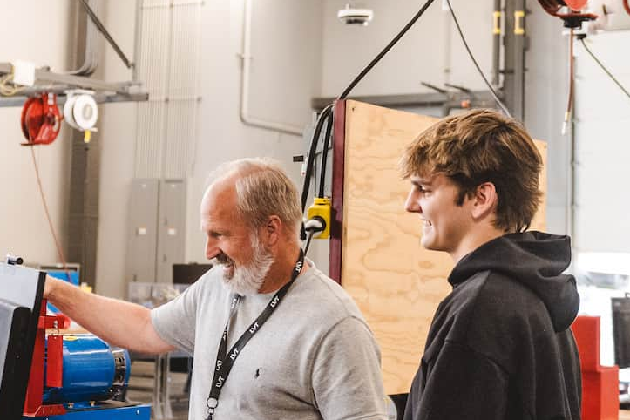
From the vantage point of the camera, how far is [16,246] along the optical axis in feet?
50.4

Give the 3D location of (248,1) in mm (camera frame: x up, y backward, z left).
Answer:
(2611, -15924, 826)

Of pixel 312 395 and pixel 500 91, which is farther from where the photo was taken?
pixel 500 91

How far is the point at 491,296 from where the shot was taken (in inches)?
78.5

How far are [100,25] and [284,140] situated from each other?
723 cm

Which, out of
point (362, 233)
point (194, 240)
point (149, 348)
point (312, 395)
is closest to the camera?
point (312, 395)

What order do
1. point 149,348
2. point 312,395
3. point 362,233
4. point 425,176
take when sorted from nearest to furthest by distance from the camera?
1. point 425,176
2. point 312,395
3. point 149,348
4. point 362,233

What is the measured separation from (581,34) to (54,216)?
1120 centimetres

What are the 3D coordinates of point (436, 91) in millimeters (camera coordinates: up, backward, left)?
(1464, -15947, -1505)

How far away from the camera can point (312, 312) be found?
2587 mm

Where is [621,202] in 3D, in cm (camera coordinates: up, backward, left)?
(10, -1544, -360)

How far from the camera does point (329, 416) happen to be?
2527 mm

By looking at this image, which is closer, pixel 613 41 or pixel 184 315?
pixel 184 315

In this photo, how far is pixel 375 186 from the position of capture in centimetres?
400

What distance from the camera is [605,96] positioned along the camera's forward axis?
15.7 metres

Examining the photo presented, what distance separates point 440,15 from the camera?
1652 centimetres

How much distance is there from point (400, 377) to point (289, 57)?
12915 mm

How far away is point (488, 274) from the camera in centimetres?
202

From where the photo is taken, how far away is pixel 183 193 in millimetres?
15408

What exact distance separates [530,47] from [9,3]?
6.39 metres

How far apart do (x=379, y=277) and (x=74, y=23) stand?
12.7m

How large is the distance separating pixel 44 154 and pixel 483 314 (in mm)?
14441
